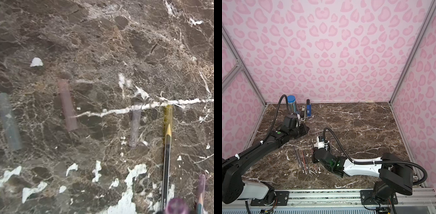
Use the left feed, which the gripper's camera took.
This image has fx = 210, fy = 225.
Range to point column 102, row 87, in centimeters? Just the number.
25.1

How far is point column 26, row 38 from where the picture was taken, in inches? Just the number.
9.3

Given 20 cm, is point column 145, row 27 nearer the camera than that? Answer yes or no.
No

